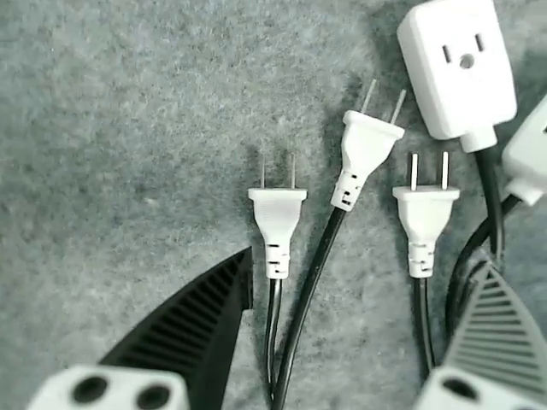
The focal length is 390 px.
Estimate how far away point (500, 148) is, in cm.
15.7
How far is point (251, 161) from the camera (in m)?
0.165
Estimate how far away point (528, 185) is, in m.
0.143
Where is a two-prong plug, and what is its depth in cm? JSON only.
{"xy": [424, 204], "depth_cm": 15.2}
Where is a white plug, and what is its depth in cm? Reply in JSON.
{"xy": [369, 138], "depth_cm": 14.9}
